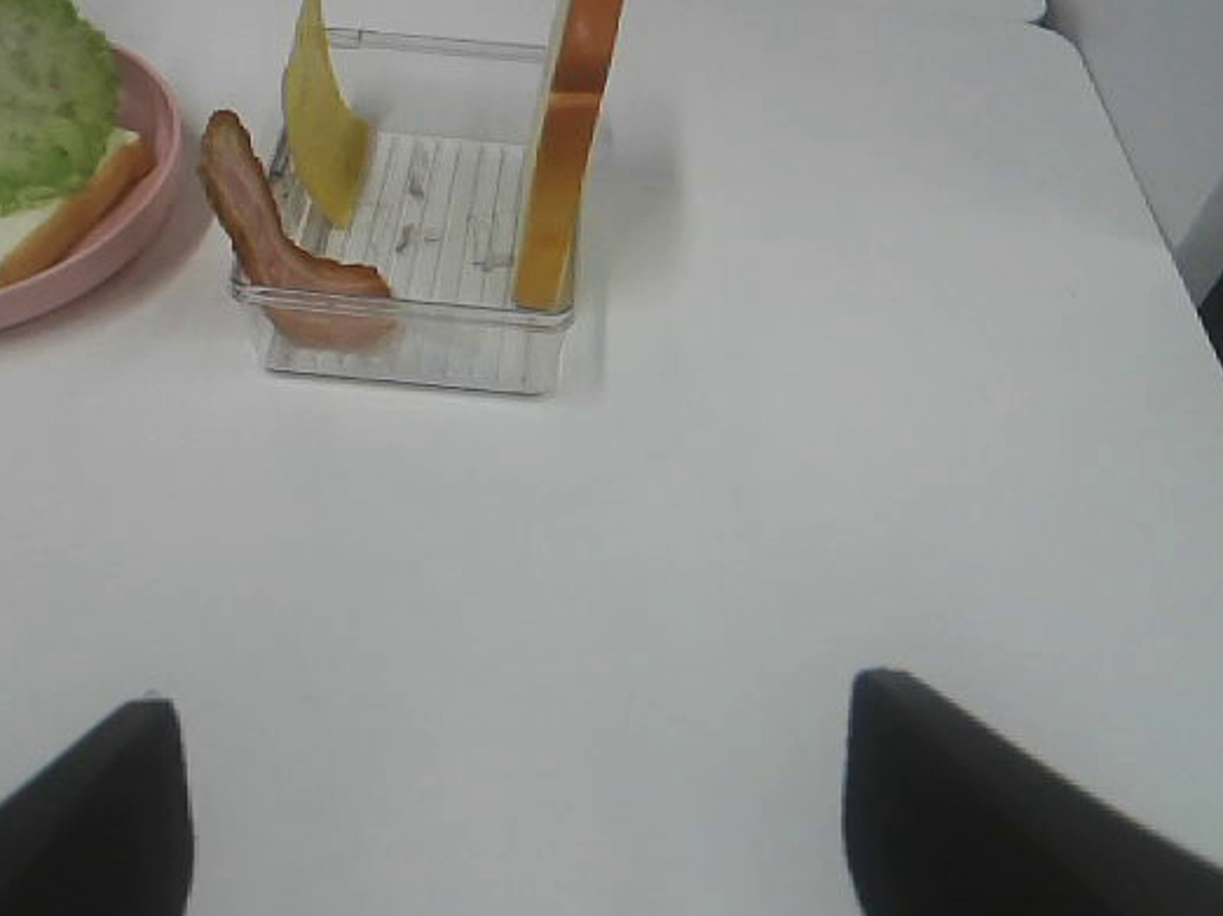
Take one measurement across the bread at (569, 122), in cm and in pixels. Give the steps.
Physical span ≈ 2.1 cm
Edges: (538, 117), (593, 127)
Apparent span = √((593 - 538)² + (127 - 117)²) = 56 px
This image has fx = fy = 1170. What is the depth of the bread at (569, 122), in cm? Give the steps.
Distance = focal length × physical span / apparent span = 1170 × 2.1 / 56 = 43.9 cm
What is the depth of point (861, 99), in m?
0.613
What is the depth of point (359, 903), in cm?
33.9
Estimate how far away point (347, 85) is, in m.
0.569
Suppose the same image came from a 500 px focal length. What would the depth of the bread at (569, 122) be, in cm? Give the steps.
Distance = focal length × physical span / apparent span = 500 × 2.1 / 56 = 18.8 cm
